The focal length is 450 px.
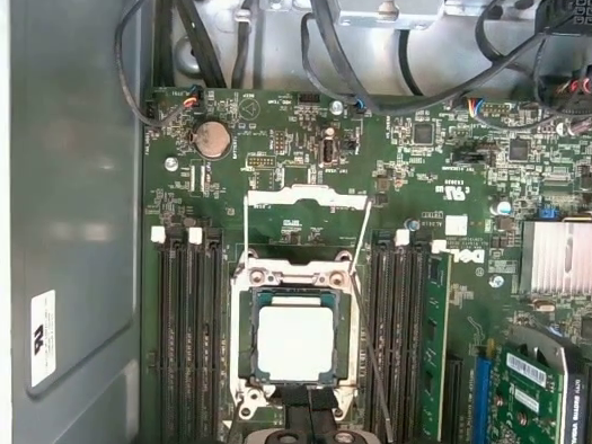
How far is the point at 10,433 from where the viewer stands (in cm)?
11.4

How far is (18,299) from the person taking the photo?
0.447 feet

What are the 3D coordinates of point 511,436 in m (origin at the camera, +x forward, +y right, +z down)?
(0.237, 0.116, 0.116)

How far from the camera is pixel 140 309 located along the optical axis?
0.864 feet

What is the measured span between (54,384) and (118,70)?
0.481 ft

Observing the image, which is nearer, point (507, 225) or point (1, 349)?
point (1, 349)

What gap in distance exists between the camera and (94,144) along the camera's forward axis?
19.5 cm

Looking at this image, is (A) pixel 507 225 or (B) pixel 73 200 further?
(A) pixel 507 225

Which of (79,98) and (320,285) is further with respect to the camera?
(320,285)

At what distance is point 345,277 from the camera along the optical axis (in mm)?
264

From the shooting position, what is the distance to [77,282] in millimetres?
180

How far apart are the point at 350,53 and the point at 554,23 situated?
0.110 metres

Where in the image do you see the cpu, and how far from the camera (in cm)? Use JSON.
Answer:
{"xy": [296, 340], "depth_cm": 26.0}

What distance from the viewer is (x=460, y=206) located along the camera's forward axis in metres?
0.273

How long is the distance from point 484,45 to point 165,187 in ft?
0.662

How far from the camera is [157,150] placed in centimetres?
26.1

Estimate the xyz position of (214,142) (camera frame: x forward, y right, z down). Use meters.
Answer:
(0.257, -0.047, -0.046)

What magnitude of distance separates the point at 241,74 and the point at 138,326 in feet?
0.542
